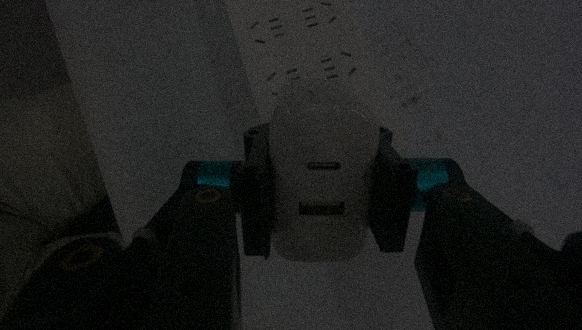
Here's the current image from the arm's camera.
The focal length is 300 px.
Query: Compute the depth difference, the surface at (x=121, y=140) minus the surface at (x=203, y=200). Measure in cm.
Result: It's 15.6 centimeters deeper.
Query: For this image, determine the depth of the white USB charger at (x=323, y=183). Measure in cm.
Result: The camera is 8.9 centimeters from the white USB charger at (x=323, y=183).
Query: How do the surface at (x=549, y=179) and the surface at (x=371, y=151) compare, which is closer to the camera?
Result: It looks like the surface at (x=371, y=151) is nearer.
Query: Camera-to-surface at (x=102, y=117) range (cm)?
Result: It's roughly 23.3 centimeters from the lens.
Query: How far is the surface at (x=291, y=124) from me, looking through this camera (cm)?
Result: 8.5 centimeters, roughly.
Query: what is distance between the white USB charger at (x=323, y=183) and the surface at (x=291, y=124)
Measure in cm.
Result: 2.0 centimeters
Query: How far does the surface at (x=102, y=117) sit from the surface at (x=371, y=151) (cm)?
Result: I'd say 22.7 centimeters.
